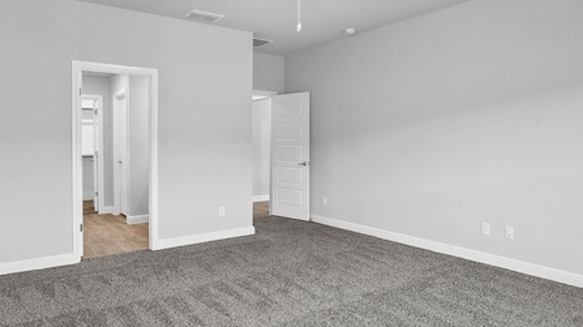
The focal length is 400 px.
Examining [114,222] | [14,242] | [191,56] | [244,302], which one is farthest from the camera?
[114,222]

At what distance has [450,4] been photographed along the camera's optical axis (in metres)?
4.33

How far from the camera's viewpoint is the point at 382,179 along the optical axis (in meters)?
5.30

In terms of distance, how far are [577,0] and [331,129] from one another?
3.20 metres

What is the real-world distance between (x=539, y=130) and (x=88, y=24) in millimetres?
4611

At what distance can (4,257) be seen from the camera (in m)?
3.68

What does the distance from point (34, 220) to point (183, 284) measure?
1.68m

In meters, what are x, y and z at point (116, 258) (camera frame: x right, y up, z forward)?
(-1.88, -1.02, 4.22)

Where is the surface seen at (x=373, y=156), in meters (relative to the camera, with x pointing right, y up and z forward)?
(1.09, 0.10, 5.39)

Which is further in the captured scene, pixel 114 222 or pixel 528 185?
pixel 114 222

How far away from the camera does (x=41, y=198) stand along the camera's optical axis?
3838mm

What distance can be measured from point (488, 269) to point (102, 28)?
4.68 m

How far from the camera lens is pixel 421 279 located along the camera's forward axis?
3789 mm

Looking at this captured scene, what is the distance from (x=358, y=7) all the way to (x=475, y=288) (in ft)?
9.84

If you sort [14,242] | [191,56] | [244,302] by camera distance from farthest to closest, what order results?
1. [191,56]
2. [14,242]
3. [244,302]

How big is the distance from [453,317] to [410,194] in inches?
84.0

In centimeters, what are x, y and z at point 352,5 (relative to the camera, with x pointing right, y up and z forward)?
(66, 171, 426)

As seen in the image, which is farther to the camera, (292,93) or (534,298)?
(292,93)

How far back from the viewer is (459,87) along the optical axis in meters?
4.44

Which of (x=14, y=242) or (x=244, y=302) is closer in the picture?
(x=244, y=302)

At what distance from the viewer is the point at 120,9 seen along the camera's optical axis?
420 cm

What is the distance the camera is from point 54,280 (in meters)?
3.52

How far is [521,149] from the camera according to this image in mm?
3993
